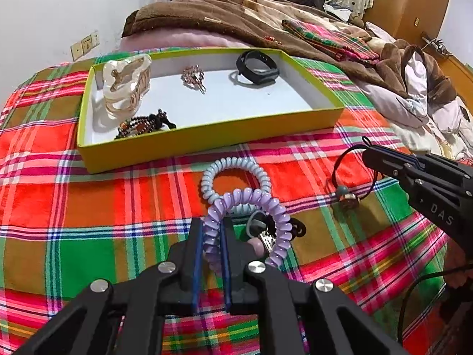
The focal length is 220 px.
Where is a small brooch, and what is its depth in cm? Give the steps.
Pixel: (194, 76)
Edges: (182, 81), (204, 78)
Span in pixels = √((204 - 182)² + (81 - 78)²) = 22 px
Actual span ≈ 2.8 cm
Distance = focal length · actual span / span in pixels = 220 · 2.8 / 22 = 28.0 cm
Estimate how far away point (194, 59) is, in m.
0.273
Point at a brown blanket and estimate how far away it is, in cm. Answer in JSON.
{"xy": [231, 17], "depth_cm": 49.0}
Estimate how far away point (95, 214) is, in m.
0.146
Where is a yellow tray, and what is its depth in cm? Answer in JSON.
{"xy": [213, 138], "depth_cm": 18.5}
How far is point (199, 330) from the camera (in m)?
0.107
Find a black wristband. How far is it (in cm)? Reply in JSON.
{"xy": [258, 66], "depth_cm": 30.8}
